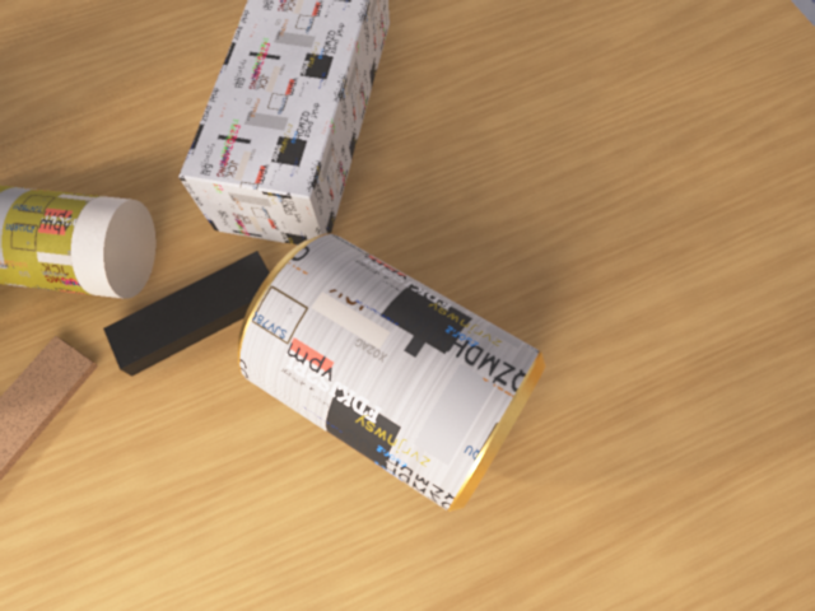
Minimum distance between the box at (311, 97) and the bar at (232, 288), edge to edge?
0.5 inches.
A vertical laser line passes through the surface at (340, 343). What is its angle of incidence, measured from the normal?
15 degrees.
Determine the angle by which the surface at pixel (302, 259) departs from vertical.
73 degrees.
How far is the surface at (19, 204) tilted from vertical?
74 degrees.
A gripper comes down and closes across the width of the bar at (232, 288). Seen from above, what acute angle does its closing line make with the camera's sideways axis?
64 degrees.
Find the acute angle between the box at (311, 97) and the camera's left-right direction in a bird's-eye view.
78 degrees.
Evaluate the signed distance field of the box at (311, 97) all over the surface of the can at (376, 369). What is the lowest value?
0.7 inches.
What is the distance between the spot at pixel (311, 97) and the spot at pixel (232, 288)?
3.9 inches.
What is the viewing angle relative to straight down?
21 degrees.
